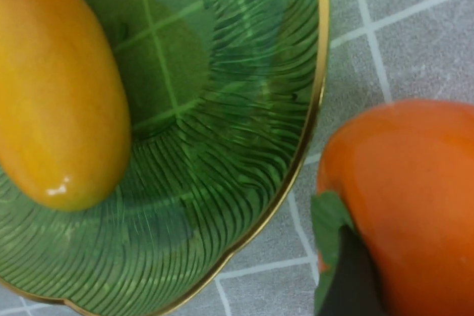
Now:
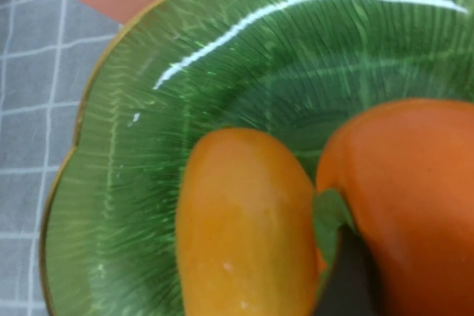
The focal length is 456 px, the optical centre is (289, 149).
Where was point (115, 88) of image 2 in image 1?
out of view
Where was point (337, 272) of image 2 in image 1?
on the gripper
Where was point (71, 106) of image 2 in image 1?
out of view
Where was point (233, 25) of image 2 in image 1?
out of view
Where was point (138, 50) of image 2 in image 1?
out of view
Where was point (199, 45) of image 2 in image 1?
out of view
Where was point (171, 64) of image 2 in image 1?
out of view
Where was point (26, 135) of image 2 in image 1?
out of view
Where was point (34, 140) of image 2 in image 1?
out of view
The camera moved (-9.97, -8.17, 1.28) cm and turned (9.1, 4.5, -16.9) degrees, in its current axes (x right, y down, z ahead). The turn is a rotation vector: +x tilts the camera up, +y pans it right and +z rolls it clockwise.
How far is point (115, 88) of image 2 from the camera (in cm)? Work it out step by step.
Same point in image 1: out of view, so can't triangulate
Estimated depth ≈ 22.7 cm
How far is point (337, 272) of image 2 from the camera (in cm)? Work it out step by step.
Same point in image 1: it moves with the camera, so can't triangulate
Estimated depth ≈ 9.1 cm
